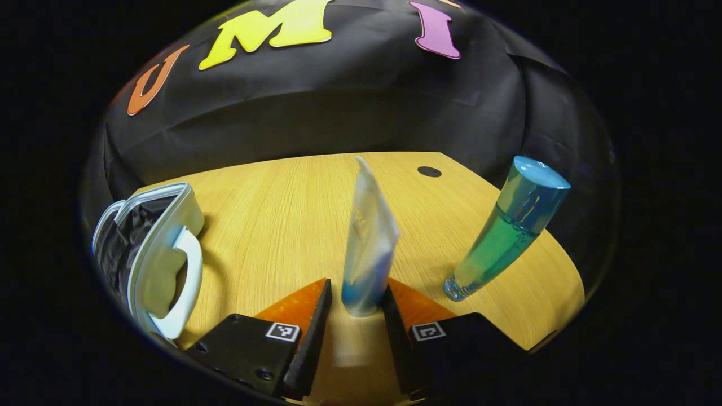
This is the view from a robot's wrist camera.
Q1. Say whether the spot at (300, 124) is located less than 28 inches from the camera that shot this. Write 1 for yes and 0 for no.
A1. 1

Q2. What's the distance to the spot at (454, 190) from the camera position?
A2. 11.7 inches

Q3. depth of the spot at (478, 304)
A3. 4.7 inches

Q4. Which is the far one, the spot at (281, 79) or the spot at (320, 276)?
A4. the spot at (281, 79)

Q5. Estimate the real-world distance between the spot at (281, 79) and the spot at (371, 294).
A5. 18.1 inches

